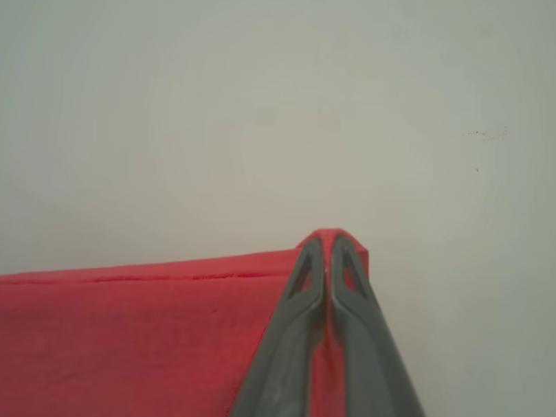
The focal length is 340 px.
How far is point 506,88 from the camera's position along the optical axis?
0.602ft

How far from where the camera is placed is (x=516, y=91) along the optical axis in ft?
0.596

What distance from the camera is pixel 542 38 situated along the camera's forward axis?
0.577 feet

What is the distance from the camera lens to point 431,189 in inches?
7.86

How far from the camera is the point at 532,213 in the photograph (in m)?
0.181

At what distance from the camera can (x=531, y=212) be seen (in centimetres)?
18.1

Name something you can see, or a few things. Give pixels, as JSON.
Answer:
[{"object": "garment", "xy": [79, 350]}, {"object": "plain pale wall", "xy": [449, 104]}]

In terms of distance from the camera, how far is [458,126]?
194 mm
